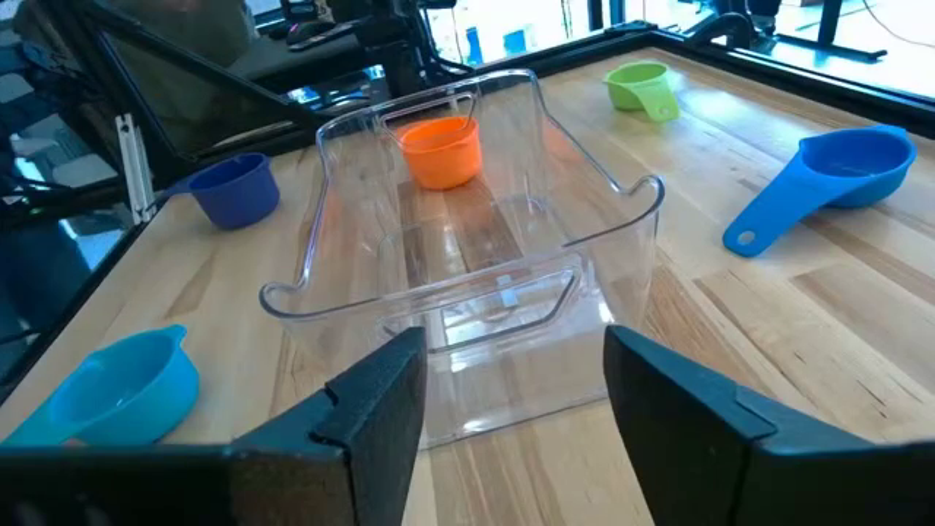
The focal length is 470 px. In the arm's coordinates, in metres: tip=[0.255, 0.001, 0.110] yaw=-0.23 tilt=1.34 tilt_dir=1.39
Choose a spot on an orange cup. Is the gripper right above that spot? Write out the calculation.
Orange cup: pixel (440, 140)
Where the gripper would land: below the image
Gap right in the image ~ -0.066 m
Gap up in the image ~ 0.387 m
Image right, in the arm's axes = (cos(yaw), sin(yaw)) = (cos(-0.23), sin(-0.23)) = (0.974, -0.228)
Image up, in the arm's axes = (-sin(yaw), cos(yaw)) = (0.228, 0.974)
Move = gap right * image right + gap up * image up = -0.066 * (0.974, -0.228) + 0.387 * (0.228, 0.974) = (0.024, 0.392) m
Goal = tip + move = (0.255, 0.001) + (0.024, 0.392) = (0.279, 0.393) m
Length of the move = sqrt(0.024**2 + 0.392**2) = 0.393 m
Lined up (within 0.02 m)? 0.393 >= 0.02, so no
